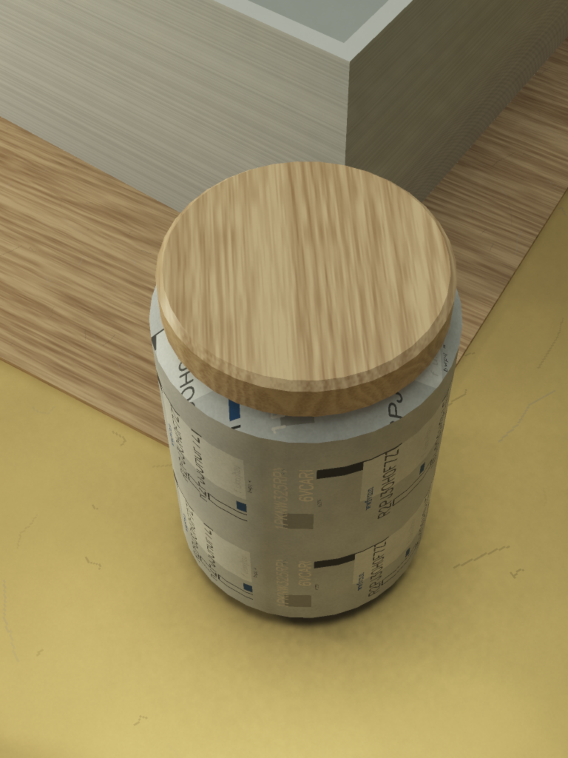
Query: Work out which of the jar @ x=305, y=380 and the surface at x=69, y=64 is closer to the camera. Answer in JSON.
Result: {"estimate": "jar @ x=305, y=380"}
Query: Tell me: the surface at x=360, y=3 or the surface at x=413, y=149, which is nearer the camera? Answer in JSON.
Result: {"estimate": "surface at x=413, y=149"}
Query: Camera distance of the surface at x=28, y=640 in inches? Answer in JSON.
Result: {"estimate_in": 15.4}
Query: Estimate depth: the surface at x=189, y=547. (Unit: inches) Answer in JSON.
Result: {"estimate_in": 15.7}
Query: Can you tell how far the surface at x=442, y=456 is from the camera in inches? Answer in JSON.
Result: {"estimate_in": 17.0}
